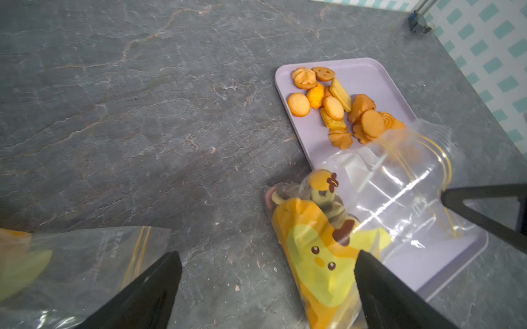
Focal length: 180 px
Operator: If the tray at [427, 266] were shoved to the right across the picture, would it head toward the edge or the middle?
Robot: the edge
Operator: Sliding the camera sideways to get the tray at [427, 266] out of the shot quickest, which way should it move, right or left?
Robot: left
